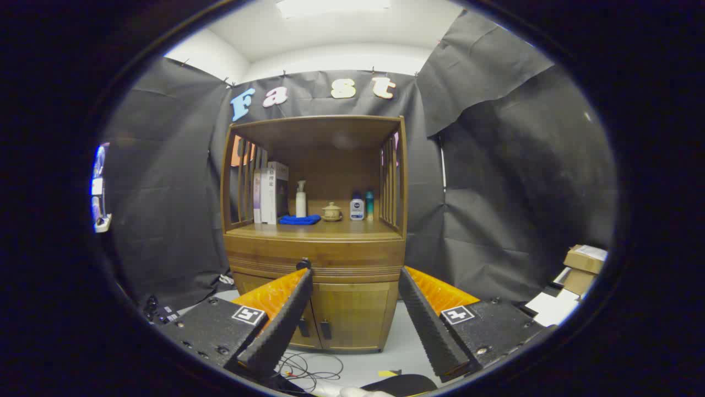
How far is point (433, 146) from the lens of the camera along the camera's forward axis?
1.089m

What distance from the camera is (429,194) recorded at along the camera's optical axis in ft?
3.564

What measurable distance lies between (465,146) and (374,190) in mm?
635

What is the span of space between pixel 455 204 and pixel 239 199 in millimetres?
1091

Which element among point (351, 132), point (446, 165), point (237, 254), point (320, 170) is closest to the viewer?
point (237, 254)

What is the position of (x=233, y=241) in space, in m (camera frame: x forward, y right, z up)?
(0.428, -0.378, -0.141)

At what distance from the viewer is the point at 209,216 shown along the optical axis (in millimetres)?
961

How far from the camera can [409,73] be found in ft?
3.639

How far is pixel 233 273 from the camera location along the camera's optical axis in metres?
0.427

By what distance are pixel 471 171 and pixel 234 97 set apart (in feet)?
6.468

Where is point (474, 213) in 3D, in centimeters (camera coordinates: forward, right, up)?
(79.8, 62.6, -7.9)

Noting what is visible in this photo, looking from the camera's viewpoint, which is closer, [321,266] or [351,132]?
[321,266]

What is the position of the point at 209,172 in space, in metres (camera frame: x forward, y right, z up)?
(0.957, -1.106, 0.239)

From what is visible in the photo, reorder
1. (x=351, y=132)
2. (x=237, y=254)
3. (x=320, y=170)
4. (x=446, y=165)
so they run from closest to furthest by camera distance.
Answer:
(x=237, y=254) → (x=351, y=132) → (x=320, y=170) → (x=446, y=165)

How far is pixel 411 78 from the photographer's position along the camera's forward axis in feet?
3.583

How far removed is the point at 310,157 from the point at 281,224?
37.7 centimetres

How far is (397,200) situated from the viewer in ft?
2.019

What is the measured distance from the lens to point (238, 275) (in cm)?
42.8

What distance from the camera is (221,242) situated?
1.050m

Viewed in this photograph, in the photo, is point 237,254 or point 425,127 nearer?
point 237,254

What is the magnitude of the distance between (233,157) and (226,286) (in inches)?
44.39

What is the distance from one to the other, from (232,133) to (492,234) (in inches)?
46.43

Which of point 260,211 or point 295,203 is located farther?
point 295,203
